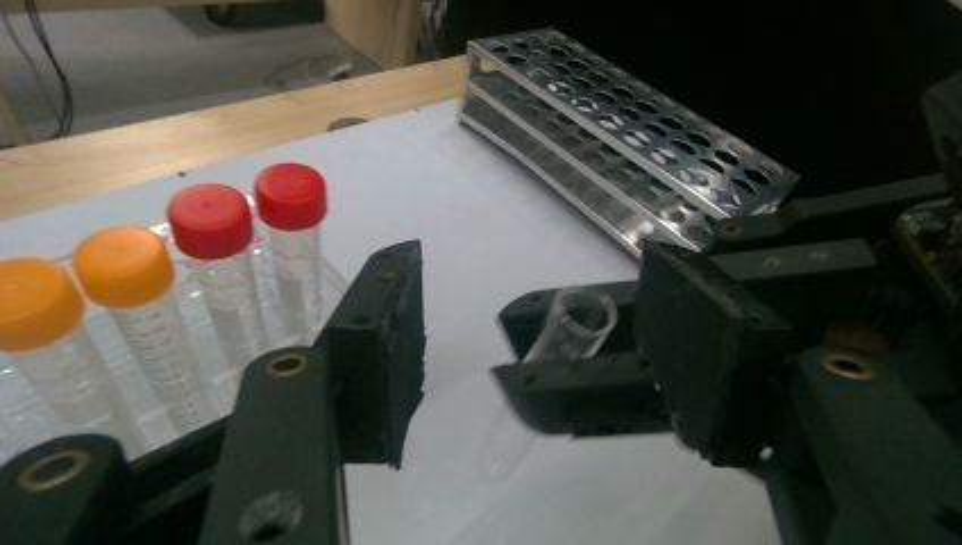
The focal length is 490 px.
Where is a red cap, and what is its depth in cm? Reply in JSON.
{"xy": [289, 187], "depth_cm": 14.8}
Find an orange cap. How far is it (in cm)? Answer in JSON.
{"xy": [41, 303], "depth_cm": 11.3}
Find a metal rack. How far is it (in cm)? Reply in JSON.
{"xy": [650, 169], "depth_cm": 31.8}
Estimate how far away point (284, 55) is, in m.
1.88
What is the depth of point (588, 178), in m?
0.38
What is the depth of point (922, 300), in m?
0.12
